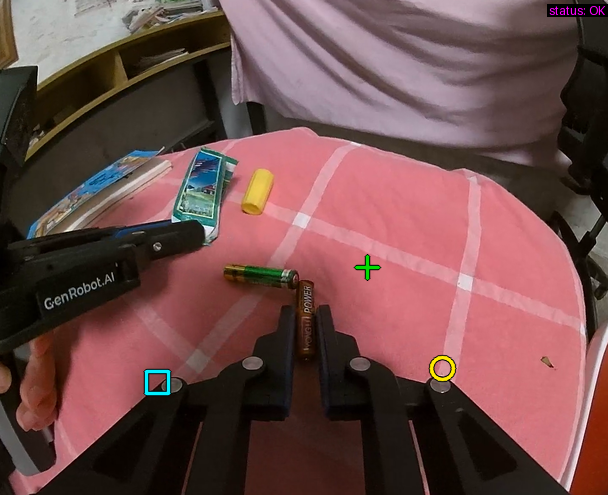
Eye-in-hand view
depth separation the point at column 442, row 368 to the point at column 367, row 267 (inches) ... 1.6
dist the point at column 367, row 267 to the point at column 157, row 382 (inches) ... 4.8
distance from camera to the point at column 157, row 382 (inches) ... 3.8
